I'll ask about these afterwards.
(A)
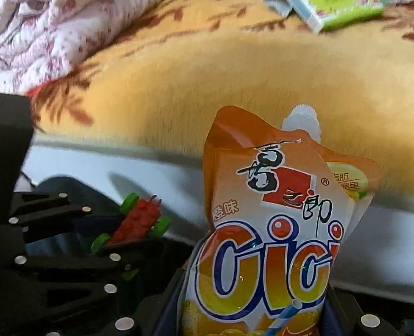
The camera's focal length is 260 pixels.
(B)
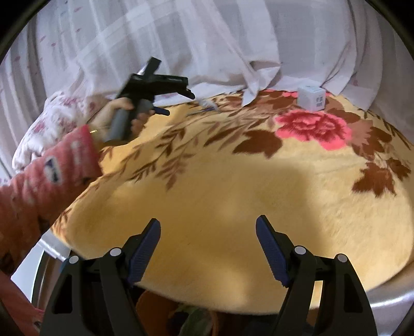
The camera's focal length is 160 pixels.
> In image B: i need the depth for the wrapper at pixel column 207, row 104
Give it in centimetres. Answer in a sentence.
Relative to the camera, the wrapper at pixel column 207, row 104 sits at a depth of 45.8 centimeters.
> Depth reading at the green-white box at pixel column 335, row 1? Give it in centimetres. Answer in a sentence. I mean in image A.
The green-white box at pixel column 335, row 1 appears at a camera distance of 27.3 centimeters.
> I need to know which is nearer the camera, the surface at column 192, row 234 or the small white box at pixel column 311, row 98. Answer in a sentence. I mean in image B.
Between the surface at column 192, row 234 and the small white box at pixel column 311, row 98, the lens is nearest to the surface at column 192, row 234.
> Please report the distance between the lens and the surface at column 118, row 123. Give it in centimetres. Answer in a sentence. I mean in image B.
The estimated depth of the surface at column 118, row 123 from the camera is 22.8 centimeters.
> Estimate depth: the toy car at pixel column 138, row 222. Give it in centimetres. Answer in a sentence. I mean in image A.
In camera coordinates, the toy car at pixel column 138, row 222 has a depth of 19.1 centimeters.
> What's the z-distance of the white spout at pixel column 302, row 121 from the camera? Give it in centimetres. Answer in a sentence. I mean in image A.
The white spout at pixel column 302, row 121 lies at roughly 12.8 centimeters from the camera.
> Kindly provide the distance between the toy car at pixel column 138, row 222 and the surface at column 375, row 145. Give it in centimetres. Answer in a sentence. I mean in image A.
The 3D distance between the toy car at pixel column 138, row 222 and the surface at column 375, row 145 comes to 17.8 centimeters.
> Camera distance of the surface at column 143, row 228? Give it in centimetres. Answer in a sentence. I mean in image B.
The scene depth at the surface at column 143, row 228 is 20.6 centimeters.
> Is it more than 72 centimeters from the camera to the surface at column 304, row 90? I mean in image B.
no
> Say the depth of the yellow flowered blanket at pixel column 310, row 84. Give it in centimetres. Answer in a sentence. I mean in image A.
The scene depth at the yellow flowered blanket at pixel column 310, row 84 is 17.6 centimeters.
